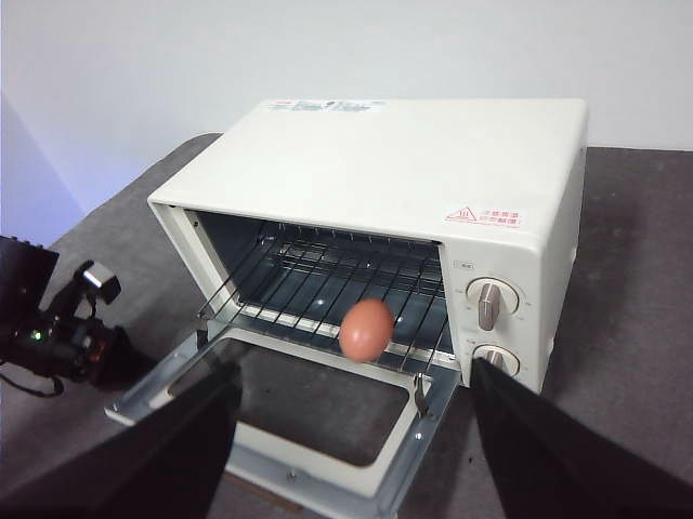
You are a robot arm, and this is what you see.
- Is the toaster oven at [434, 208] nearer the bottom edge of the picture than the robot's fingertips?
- No
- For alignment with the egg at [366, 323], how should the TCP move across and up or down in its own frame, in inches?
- Right by 0.3 in and down by 4.7 in
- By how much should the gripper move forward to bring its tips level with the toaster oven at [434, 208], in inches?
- 9.4 in
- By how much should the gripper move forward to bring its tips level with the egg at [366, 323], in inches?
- 9.6 in
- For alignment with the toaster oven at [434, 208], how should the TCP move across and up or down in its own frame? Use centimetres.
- Right by 5.7 cm and down by 2.2 cm
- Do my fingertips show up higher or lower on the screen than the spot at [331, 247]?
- Lower
